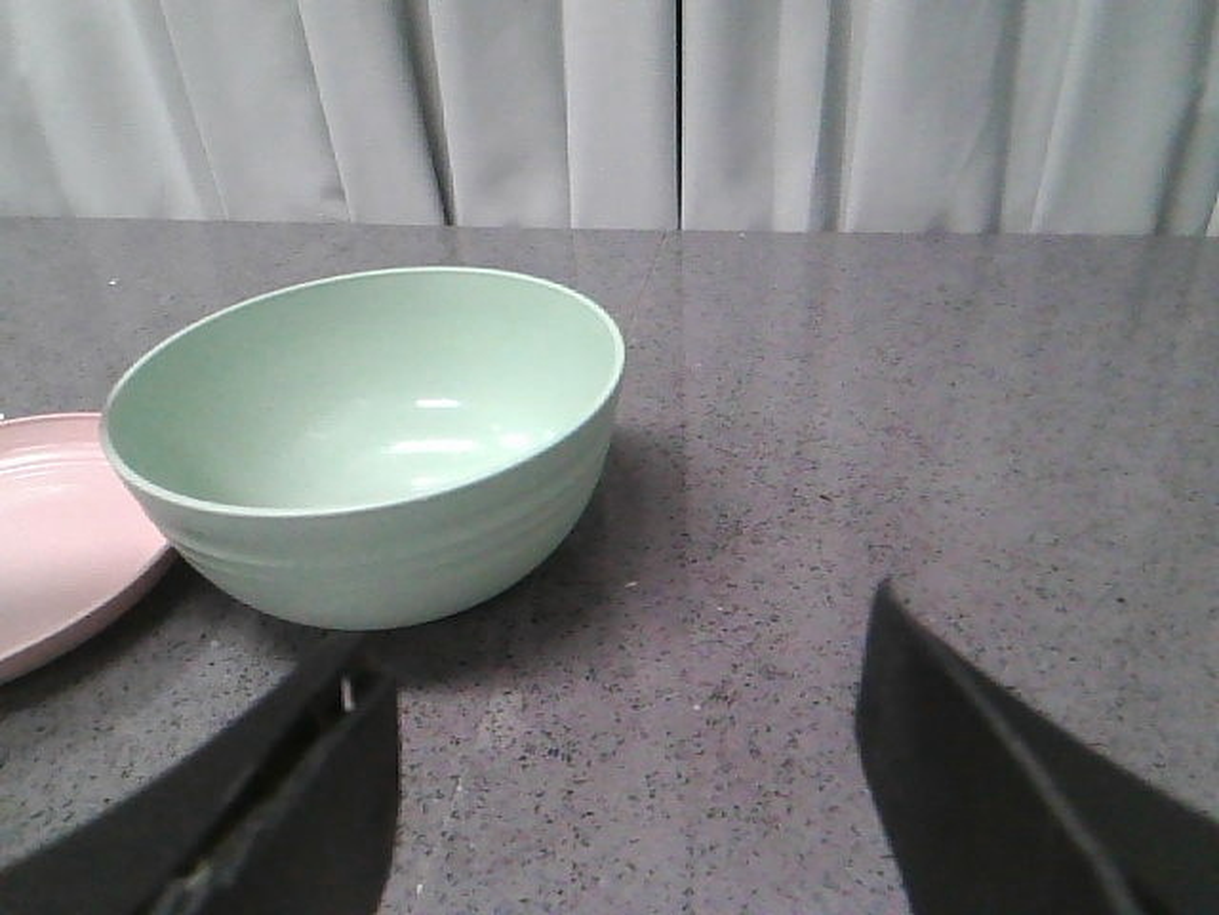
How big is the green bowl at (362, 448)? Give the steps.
Physical size ~ 16.7 cm
Edges: (123, 480), (612, 422)
Size in pixels = sqrt((612 - 123)**2 + (480 - 422)**2) = 492 px
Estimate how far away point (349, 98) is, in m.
0.751
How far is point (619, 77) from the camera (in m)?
0.709
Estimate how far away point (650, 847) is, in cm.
29.7
